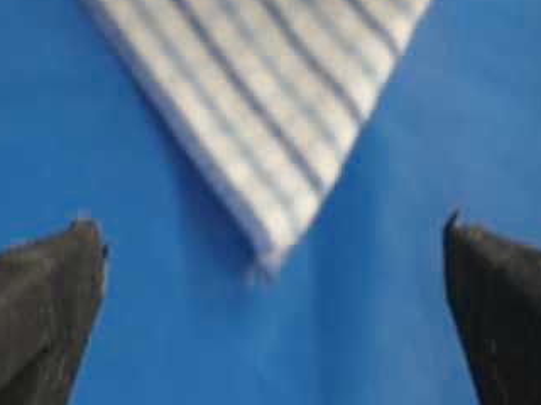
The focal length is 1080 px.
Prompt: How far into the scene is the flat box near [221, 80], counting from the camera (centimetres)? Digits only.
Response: not in this picture

Prompt: Find the towel and give the pixel.
Response: [245, 0]

